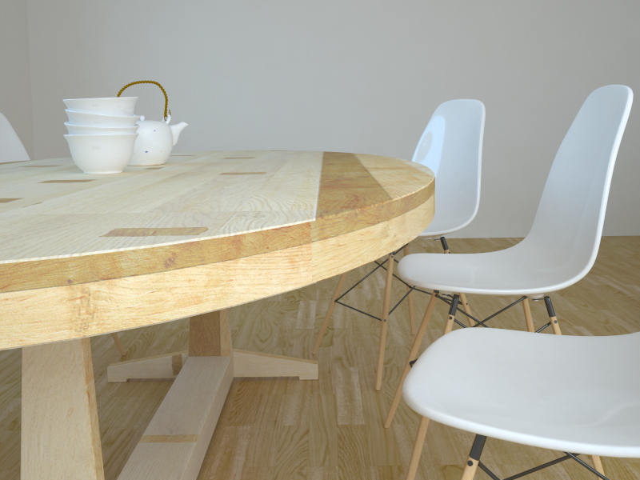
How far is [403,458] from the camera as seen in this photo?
179 cm

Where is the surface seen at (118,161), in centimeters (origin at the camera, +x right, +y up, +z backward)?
(-41, 16, -144)

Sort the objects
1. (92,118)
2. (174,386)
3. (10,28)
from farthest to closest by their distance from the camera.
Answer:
(10,28)
(174,386)
(92,118)

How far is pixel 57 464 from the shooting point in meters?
1.01

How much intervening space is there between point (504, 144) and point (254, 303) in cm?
243

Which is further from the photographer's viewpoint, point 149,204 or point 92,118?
point 92,118

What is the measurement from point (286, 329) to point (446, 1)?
2880 millimetres

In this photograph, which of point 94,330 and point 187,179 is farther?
point 187,179

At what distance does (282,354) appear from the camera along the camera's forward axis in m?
2.58

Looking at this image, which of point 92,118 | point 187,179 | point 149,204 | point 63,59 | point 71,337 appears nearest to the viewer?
point 71,337

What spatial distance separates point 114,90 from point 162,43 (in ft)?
1.52

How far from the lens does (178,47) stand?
4.78 metres

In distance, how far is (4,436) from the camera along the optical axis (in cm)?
195

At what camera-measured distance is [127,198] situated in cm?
96

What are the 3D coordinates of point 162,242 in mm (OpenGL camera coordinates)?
(-134, -1, -602)

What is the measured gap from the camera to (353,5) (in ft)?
15.5

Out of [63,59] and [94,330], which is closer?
[94,330]

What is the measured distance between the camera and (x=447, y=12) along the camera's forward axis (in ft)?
15.5

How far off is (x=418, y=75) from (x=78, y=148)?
146 inches

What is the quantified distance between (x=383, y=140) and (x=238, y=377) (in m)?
2.85

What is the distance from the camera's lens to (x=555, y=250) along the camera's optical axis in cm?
174

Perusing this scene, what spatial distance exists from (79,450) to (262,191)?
1.43 feet

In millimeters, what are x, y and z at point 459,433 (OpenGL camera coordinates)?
(369, -508, -1925)
